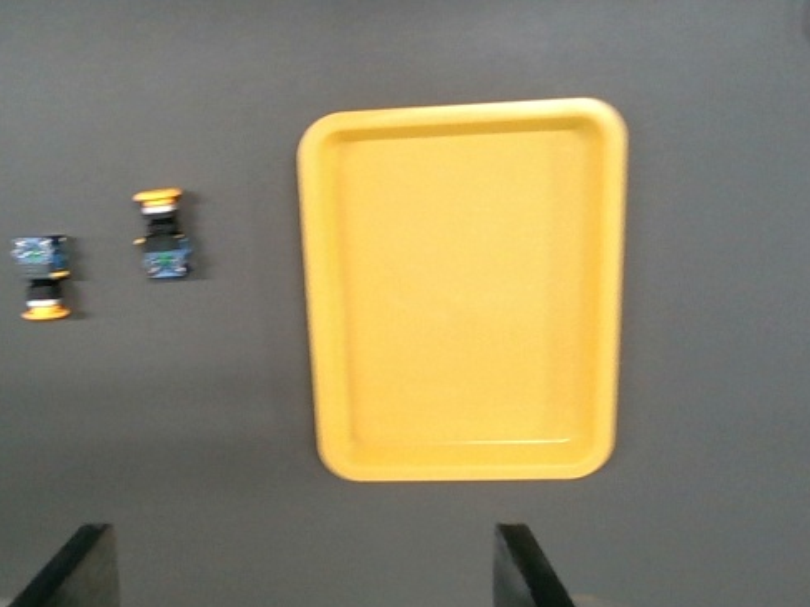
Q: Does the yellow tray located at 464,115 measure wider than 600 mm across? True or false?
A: false
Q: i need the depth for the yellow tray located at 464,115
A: Close to 20.5 in.
